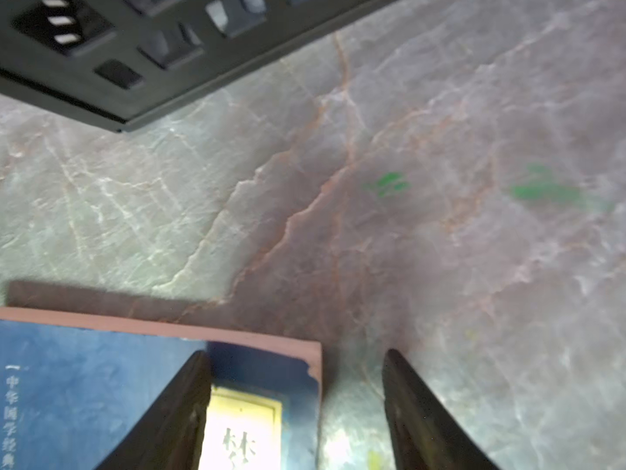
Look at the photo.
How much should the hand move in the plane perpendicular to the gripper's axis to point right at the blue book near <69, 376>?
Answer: Left by 8.1cm and down by 0.9cm.
